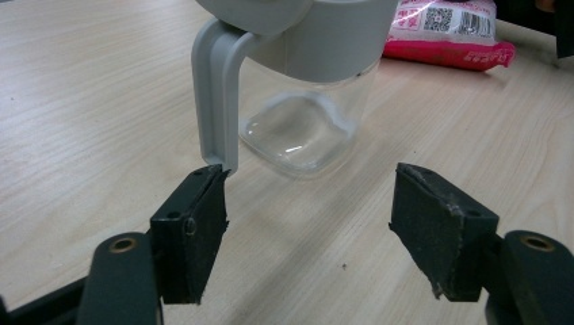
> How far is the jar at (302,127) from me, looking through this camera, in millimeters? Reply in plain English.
The jar at (302,127) lies at roughly 213mm from the camera.
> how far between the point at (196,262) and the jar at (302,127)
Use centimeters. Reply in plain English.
The vector from the point at (196,262) to the jar at (302,127) has a length of 15.3cm.
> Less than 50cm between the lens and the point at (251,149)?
Yep.
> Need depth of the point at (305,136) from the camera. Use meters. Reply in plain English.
The range from the camera to the point at (305,136) is 0.207m.
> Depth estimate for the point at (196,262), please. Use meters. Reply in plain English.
In camera coordinates, the point at (196,262) has a depth of 0.072m.
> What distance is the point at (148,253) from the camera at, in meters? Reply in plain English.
The range from the camera to the point at (148,253) is 0.062m.
